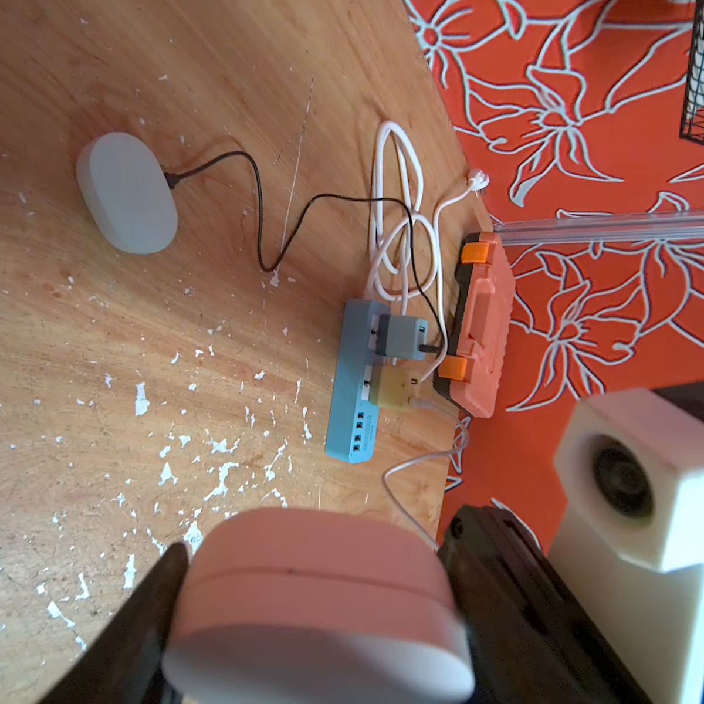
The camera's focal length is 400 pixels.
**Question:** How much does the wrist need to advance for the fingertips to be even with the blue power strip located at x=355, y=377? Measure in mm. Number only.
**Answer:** 280

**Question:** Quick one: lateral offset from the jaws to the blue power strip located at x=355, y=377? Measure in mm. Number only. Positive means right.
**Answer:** 40

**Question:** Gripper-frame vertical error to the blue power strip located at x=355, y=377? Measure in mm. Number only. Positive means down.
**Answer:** 125

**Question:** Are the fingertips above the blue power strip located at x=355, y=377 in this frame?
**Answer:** no

